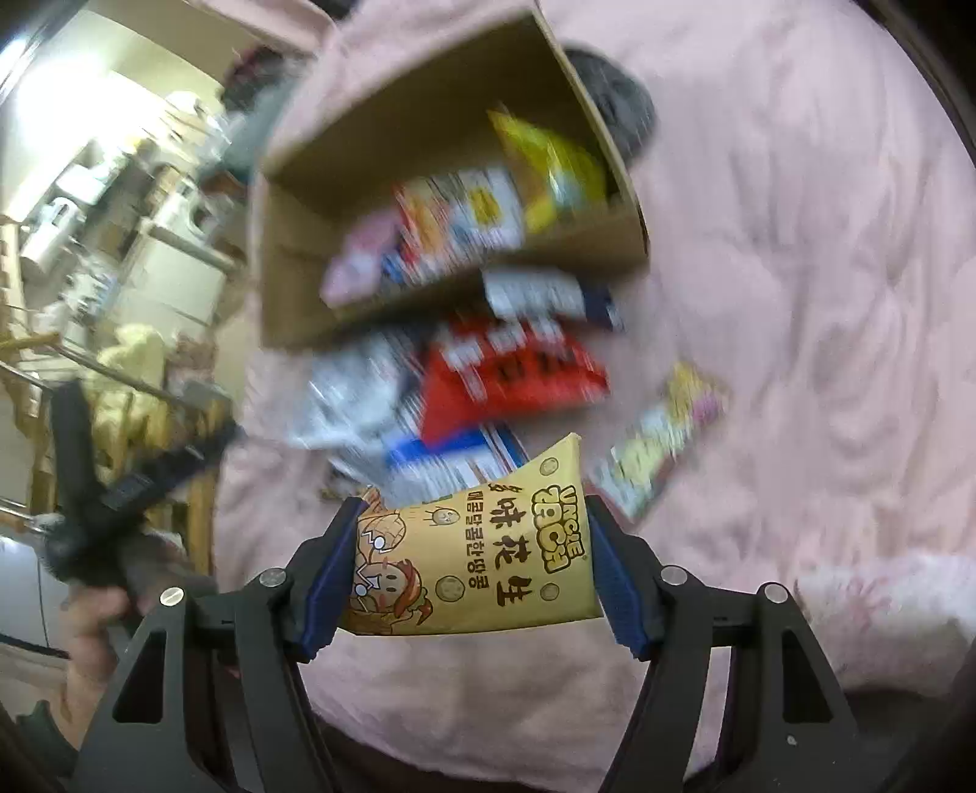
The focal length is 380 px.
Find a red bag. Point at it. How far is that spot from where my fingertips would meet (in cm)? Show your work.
Where the fingertips would meet: pixel (476, 509), depth ≈ 12.9 cm
Red bag: pixel (489, 370), depth ≈ 19.2 cm
Forward = object depth - fingertip depth = 19.2 - 12.9 = 6.3 cm
Right of the fingertips ≈ 0.7 cm
Down from the fingertips ≈ -5.5 cm
Total distance = sqrt(forward^2 + right^2 + down^2) = sqrt(6.3^2 + 0.7^2 + (-5.5)^2) = 8.4 cm
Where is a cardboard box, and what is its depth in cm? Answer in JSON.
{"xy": [425, 122], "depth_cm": 25.3}
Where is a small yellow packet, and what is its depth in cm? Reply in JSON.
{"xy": [496, 554], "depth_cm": 9.2}
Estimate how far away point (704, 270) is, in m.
0.186
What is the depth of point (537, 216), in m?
0.192
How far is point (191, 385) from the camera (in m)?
1.378
